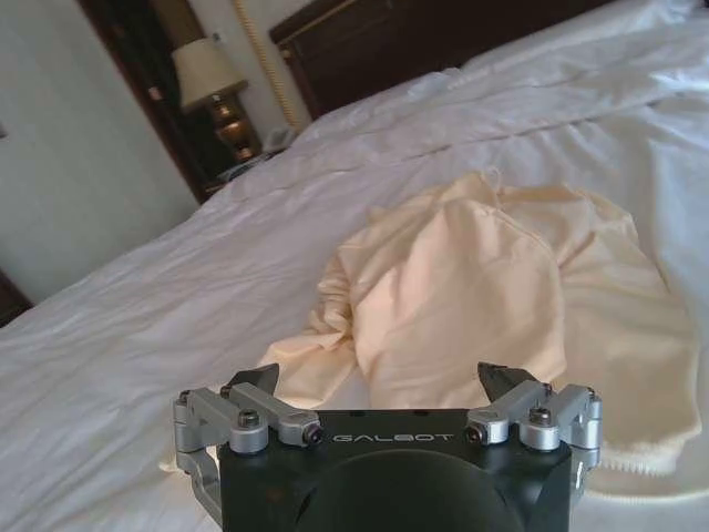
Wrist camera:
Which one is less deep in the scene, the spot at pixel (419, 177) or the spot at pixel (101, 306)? spot at pixel (419, 177)
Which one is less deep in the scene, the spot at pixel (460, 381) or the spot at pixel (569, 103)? spot at pixel (460, 381)
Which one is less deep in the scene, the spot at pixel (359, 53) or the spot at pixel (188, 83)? spot at pixel (359, 53)
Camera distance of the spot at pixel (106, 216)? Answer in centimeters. 338.9
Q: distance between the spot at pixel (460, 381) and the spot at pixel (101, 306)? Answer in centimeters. 102.2
